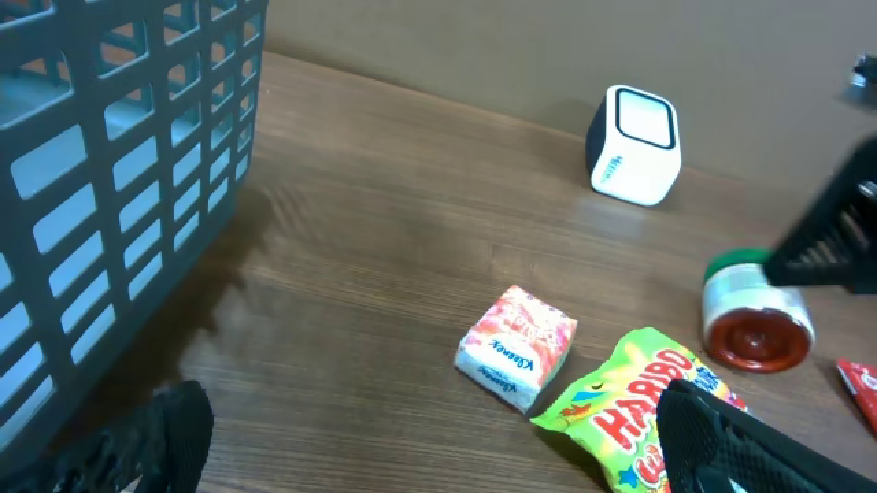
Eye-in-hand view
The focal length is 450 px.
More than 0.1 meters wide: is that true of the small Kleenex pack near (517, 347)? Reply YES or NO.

NO

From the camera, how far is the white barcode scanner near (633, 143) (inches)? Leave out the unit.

18.5

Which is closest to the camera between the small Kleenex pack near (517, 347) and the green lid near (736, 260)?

small Kleenex pack

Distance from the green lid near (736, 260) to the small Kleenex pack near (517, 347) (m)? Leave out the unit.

0.207

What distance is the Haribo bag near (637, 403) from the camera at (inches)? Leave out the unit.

10.2

